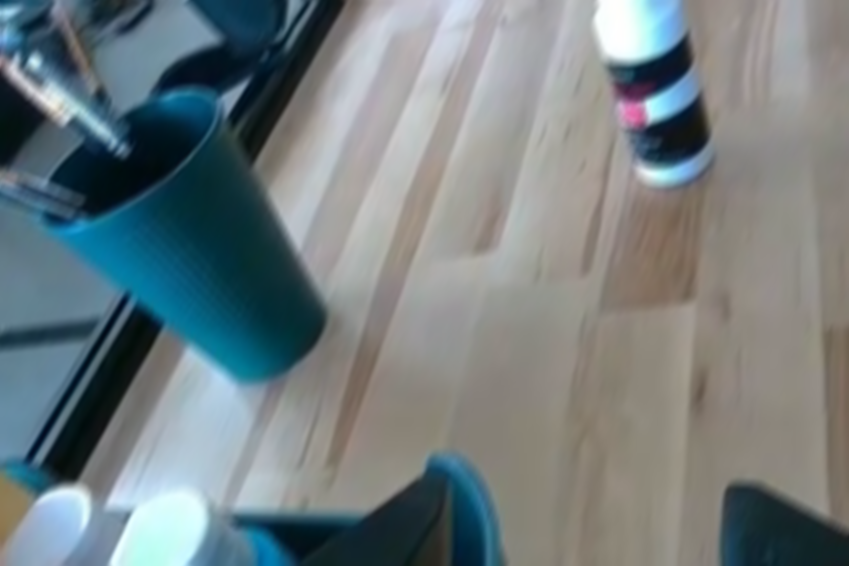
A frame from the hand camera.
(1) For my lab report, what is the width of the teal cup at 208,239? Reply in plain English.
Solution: The physical width of the teal cup at 208,239 comes out to 7 cm.
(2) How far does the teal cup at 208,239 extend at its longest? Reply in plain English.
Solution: The physical length of the teal cup at 208,239 comes to roughly 10 cm.
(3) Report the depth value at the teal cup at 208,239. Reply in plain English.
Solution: Measured from the camera, the teal cup at 208,239 is 32 cm away.
